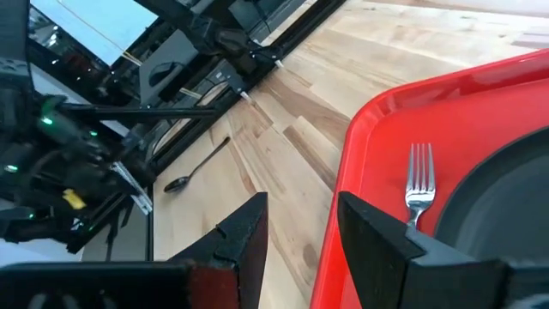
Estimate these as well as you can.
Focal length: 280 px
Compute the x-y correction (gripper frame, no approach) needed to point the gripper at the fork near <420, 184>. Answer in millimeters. It's 133 mm right and 72 mm down in the gripper's frame.
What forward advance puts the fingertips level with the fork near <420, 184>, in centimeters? Roughly 15.9 cm ahead of the tips.
